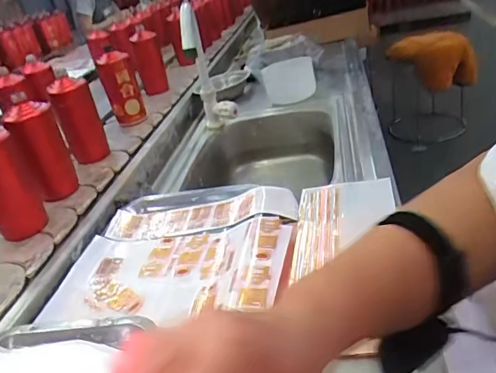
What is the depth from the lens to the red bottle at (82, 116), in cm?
90.8
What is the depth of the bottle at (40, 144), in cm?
78.3
